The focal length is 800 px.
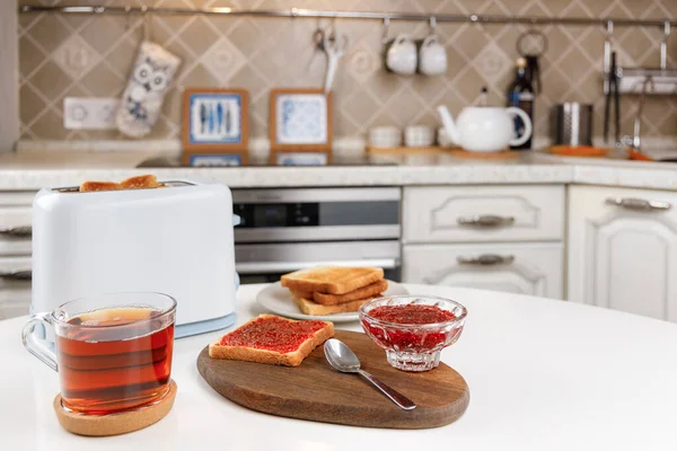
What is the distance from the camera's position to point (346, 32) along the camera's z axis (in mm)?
2816

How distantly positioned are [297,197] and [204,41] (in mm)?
863

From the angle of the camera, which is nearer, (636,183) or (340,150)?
(636,183)

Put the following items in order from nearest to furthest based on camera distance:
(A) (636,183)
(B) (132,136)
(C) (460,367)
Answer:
(C) (460,367)
(A) (636,183)
(B) (132,136)

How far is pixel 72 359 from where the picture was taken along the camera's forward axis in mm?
647

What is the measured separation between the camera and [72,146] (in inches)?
108

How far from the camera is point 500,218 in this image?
2.26 m

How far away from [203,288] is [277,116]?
193cm

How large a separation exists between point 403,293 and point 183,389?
41cm

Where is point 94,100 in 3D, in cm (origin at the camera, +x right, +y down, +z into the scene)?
(-83, -43, 273)

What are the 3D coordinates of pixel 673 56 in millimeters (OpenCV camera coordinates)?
(1251, -631, 2988)

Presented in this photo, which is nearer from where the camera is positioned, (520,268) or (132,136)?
(520,268)

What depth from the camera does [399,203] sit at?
2252 mm

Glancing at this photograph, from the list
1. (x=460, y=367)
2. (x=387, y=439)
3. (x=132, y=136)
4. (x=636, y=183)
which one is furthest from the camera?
(x=132, y=136)

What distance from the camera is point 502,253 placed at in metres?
2.29

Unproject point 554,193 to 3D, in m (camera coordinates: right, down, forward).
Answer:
(0.62, -0.09, 2.30)

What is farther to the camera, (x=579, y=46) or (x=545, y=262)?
(x=579, y=46)

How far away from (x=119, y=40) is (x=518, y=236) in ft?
4.89

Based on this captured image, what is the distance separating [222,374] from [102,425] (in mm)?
135

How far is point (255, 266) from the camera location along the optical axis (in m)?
2.19

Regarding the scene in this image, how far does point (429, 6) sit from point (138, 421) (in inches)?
95.2

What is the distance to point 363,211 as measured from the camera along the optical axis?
7.30ft

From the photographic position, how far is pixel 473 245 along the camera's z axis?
229 centimetres
